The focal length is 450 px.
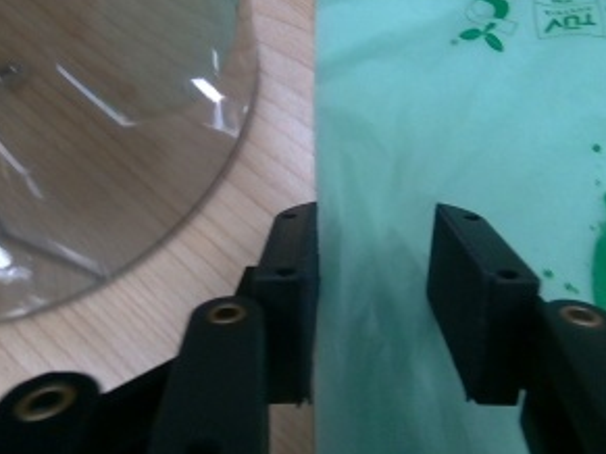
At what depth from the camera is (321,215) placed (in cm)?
11.8

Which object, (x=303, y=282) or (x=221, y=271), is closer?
(x=303, y=282)

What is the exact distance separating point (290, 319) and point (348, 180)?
58 millimetres

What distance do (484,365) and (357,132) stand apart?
0.246 feet

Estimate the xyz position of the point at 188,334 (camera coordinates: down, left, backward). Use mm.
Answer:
(15, 16, -65)

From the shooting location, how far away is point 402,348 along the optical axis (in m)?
0.106

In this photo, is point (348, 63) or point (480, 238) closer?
point (480, 238)

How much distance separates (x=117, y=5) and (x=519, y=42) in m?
0.127

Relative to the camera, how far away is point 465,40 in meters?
0.136

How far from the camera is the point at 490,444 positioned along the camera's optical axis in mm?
85

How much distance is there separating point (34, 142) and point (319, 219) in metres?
0.082

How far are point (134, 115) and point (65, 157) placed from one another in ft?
0.070

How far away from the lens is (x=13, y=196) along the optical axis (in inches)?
4.84

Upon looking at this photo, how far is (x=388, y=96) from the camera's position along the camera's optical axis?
0.130 metres

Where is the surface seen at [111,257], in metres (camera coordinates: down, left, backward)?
(0.008, 0.048, -0.116)

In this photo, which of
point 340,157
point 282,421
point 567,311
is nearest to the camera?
point 567,311

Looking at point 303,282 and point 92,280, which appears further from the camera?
point 92,280

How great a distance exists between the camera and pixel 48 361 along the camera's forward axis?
0.108 m

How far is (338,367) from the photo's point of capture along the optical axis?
10.5 centimetres

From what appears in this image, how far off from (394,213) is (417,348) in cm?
3.5

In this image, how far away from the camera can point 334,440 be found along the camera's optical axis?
0.100 metres

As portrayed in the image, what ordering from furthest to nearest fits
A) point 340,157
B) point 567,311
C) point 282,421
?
point 340,157 → point 282,421 → point 567,311

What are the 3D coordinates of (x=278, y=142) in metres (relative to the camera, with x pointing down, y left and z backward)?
(-0.023, 0.007, -0.126)
